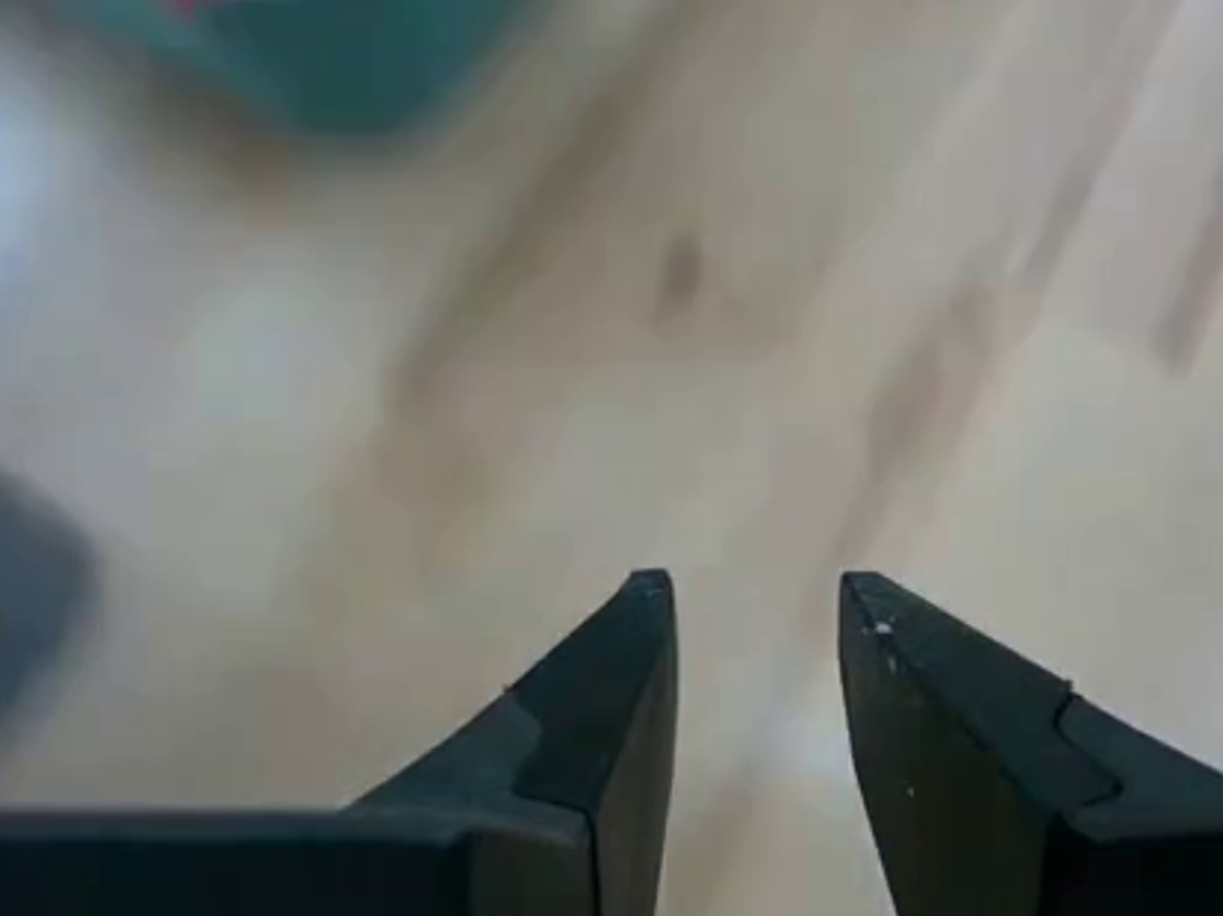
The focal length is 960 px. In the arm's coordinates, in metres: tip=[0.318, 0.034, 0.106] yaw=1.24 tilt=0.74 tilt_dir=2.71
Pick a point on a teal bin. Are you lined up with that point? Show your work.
Teal bin: pixel (349, 42)
Spot straight below the gripper: (676, 719)
Error right in the image ≈ -0.075 m
Error up in the image ≈ 0.131 m
Image right, in the arm's axes = (cos(yaw), sin(yaw)) = (cos(1.24), sin(1.24)) = (0.325, 0.946)
Image up, in the arm's axes = (-sin(yaw), cos(yaw)) = (-0.946, 0.325)
Move = error right × image right + error up × image up = -0.075 × (0.325, 0.946) + 0.131 × (-0.946, 0.325) = (-0.148, -0.028) m
Goal = tip + move = (0.318, 0.034) + (-0.148, -0.028) = (0.170, 0.006) m
Length of the move = √((-0.148)² + (-0.028)²) = 0.151 m
Lined up (within 0.02 m)? 0.151 ≥ 0.02, so no
